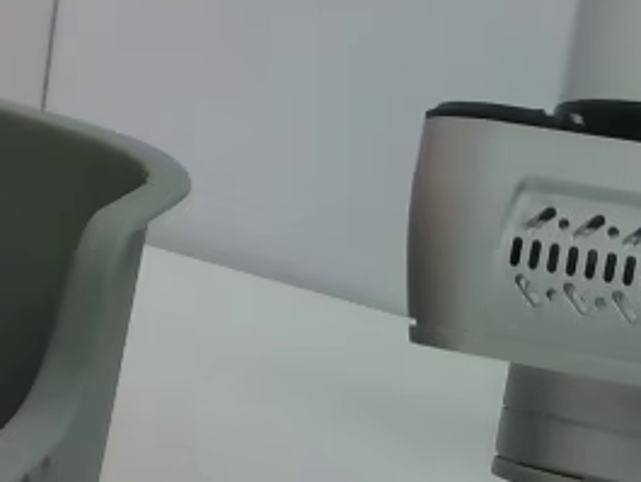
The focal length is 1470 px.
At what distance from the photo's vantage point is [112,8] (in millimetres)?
913

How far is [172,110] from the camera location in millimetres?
915

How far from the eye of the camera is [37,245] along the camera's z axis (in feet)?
1.242

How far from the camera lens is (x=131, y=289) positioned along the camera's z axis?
0.332 m

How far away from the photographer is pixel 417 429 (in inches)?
28.33

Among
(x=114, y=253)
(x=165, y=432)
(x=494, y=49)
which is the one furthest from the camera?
(x=494, y=49)

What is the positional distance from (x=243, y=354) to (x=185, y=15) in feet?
0.772

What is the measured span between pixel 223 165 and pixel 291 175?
0.044m

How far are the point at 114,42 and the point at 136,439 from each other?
33.8cm

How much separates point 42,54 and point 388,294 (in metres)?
0.255

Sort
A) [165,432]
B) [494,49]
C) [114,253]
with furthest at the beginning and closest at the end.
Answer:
[494,49]
[165,432]
[114,253]

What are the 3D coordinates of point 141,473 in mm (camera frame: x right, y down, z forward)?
(-75, 98, 625)

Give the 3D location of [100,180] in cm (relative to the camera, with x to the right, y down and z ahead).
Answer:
(-5.4, -1.5, 36.5)

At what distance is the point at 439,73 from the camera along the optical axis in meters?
0.862

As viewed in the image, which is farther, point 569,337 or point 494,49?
point 494,49

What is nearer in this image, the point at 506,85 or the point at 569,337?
the point at 569,337

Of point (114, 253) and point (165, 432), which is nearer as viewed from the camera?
point (114, 253)

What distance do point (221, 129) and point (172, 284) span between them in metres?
0.108

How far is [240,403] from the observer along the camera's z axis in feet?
2.344

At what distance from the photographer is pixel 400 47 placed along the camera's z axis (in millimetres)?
865

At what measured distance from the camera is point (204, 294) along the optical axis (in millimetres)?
857

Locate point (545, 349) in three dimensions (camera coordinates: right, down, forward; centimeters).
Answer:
(4.6, 2.2, 30.1)

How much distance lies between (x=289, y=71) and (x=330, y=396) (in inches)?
9.20
